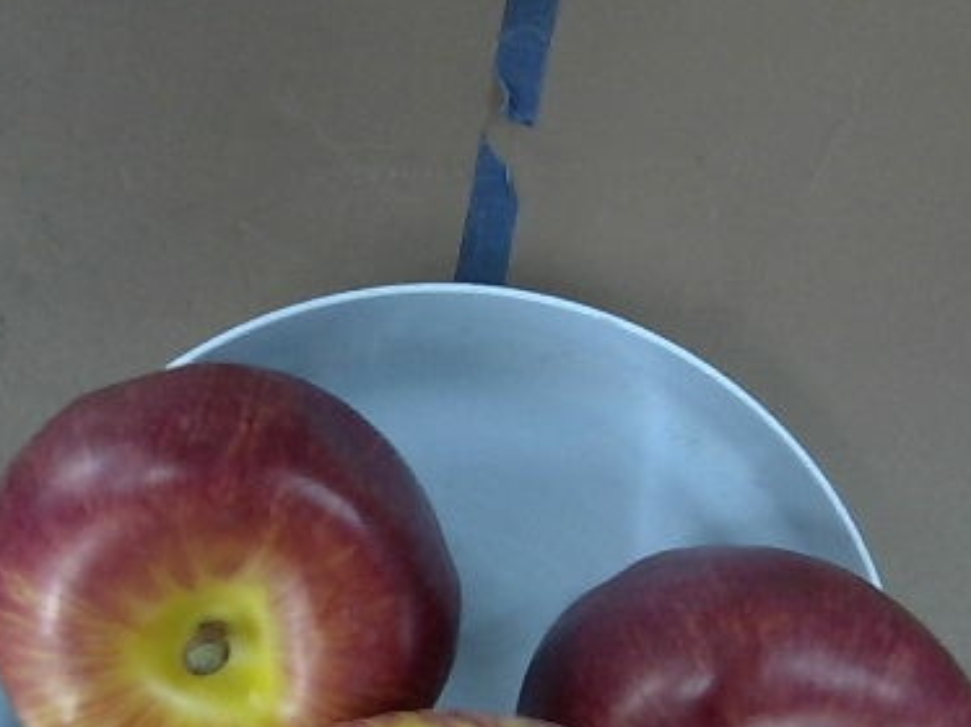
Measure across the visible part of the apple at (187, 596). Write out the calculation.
Actual span ≈ 6.9 cm
Edge pixels: (17, 711), (396, 455)
Span in the image = sqrt((396 - 17)^2 + (711 - 455)^2) = 457 px
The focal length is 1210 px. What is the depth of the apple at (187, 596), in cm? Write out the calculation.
Distance from the camera = focal length * actual span / span in the image = 1210 * 6.9 / 457 = 18.3 cm
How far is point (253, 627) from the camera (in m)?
0.18
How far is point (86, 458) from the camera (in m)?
0.18
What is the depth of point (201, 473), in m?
0.17
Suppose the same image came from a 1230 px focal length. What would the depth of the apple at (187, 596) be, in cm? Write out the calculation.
Distance from the camera = focal length * actual span / span in the image = 1230 * 6.9 / 457 = 18.6 cm
